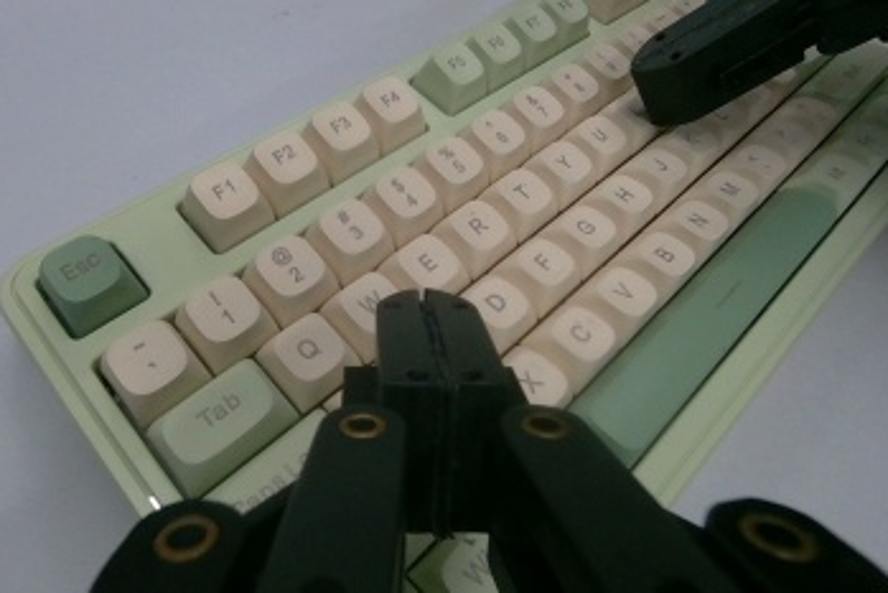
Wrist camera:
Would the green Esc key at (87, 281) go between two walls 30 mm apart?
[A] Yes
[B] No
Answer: [A]
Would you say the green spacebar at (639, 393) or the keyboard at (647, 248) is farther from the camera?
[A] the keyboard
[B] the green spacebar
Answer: [A]
